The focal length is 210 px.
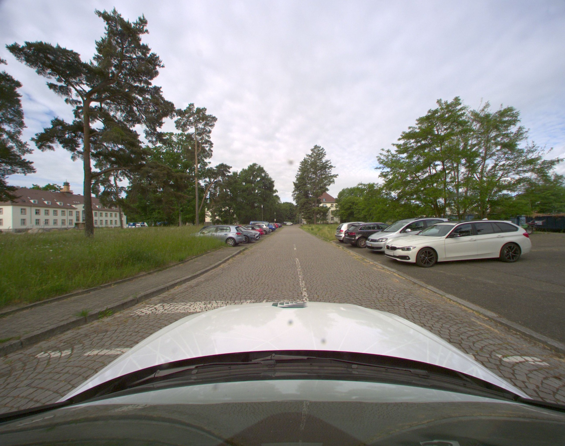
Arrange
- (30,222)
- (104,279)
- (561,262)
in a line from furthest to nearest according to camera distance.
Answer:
1. (30,222)
2. (561,262)
3. (104,279)

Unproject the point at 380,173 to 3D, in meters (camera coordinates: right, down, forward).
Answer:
(7.93, -4.05, 17.89)

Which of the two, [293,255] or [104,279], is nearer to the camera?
[104,279]

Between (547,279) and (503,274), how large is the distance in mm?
746

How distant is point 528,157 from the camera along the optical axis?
53.1ft

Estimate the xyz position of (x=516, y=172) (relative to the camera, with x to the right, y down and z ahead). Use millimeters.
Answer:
(16081, -3428, 14795)

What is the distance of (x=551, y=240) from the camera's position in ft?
37.1

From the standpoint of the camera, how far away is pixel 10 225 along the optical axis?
73.4 meters

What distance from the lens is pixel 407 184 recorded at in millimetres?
16773

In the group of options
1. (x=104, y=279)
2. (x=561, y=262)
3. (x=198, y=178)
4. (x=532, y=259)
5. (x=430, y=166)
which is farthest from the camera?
(x=430, y=166)

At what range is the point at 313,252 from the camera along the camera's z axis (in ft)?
36.4

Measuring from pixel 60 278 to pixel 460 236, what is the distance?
36.7 feet

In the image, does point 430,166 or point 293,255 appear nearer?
point 293,255

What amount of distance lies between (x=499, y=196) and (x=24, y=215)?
414 ft

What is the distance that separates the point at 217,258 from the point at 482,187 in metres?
18.1

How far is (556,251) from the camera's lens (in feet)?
27.0

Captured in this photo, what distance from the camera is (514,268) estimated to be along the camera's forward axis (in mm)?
6227

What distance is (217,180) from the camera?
207ft

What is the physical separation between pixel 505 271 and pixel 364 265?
3791 millimetres

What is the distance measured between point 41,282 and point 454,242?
36.0 ft

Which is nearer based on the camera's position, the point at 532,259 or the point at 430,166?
the point at 532,259

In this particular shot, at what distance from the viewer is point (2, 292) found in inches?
155

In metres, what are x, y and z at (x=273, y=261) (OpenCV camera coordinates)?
(-0.54, 1.61, 8.74)
